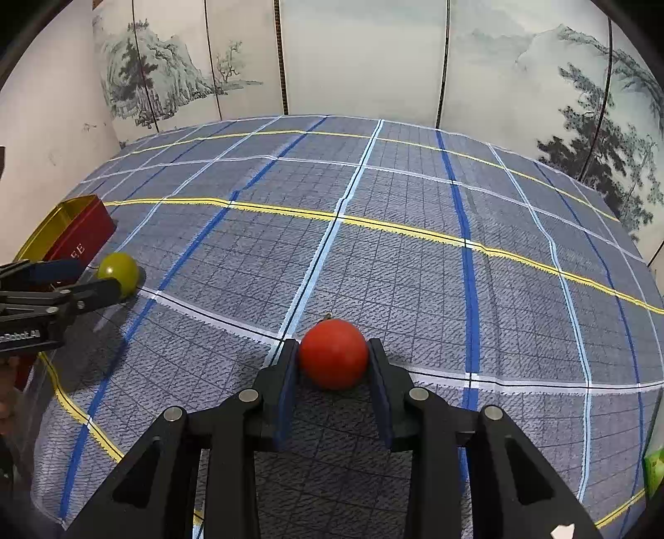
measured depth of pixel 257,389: 8.1 centimetres
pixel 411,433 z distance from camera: 6.3 centimetres
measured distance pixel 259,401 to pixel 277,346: 5.8 centimetres
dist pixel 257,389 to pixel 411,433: 5.3 centimetres
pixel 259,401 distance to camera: 7.3 centimetres
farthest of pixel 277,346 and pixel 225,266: pixel 225,266
